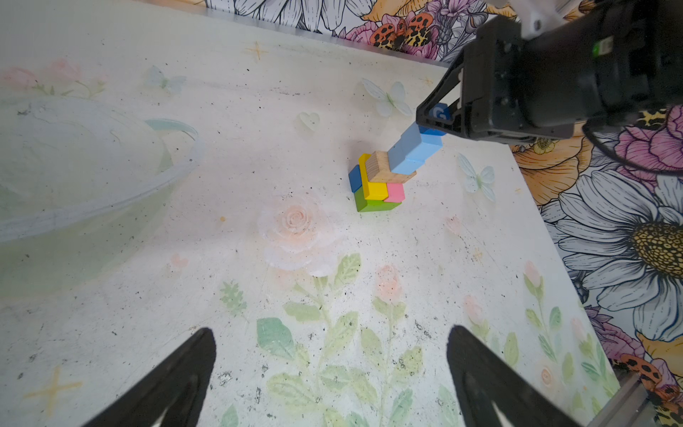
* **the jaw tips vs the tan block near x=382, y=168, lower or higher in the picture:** lower
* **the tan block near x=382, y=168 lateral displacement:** right by 0.066 m
